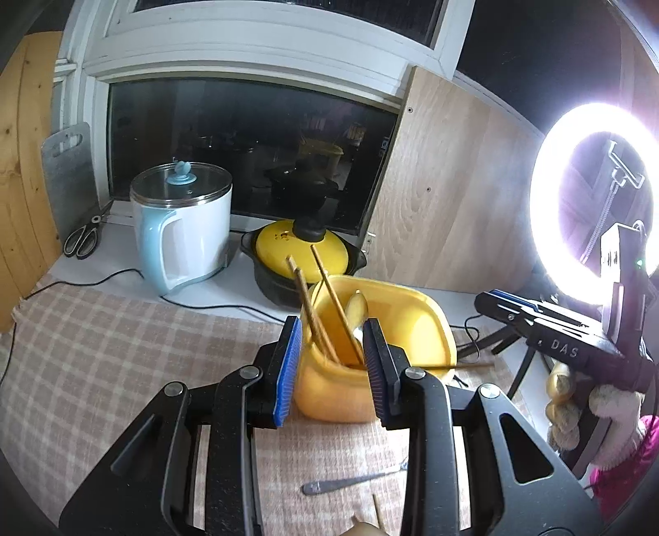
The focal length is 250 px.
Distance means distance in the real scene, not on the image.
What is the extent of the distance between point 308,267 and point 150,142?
1.427 ft

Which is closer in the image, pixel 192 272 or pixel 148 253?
pixel 148 253

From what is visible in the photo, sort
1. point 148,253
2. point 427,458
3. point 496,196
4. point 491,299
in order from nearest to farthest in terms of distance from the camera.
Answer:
point 427,458
point 491,299
point 148,253
point 496,196

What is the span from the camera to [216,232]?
1.136 feet

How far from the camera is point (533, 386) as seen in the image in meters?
0.349

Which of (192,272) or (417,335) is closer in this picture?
(417,335)

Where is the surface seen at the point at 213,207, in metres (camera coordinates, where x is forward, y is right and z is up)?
(0.318, -0.161, 0.073)

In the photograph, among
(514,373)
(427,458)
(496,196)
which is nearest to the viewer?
(427,458)

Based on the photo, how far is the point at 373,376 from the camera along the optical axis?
8.5 cm

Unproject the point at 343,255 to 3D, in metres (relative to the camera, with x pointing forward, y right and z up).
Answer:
(0.391, 0.020, 0.008)

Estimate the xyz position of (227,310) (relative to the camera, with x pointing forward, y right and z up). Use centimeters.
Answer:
(34.7, -15.1, -7.2)

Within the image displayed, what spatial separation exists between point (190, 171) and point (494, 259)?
2.149 feet

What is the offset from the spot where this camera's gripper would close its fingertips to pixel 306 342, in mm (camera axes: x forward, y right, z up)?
(49, -18, -25)

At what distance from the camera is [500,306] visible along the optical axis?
174 mm

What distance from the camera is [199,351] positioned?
0.278 meters

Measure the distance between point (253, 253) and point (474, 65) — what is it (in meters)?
0.565

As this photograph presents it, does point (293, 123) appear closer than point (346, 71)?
No

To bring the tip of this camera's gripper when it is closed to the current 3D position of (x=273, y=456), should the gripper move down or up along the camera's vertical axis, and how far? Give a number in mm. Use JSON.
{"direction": "down", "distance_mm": 170}

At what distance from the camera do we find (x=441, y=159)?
1.274 feet

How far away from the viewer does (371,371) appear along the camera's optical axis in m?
0.088

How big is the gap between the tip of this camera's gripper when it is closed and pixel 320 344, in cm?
5.9

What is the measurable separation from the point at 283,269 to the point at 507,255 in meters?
0.536

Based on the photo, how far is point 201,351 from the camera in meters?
0.278

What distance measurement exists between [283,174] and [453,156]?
32.7cm

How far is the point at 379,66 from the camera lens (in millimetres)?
316

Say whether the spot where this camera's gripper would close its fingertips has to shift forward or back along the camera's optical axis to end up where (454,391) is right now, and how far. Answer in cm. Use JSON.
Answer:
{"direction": "back", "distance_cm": 6.4}

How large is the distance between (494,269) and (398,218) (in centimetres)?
31.7
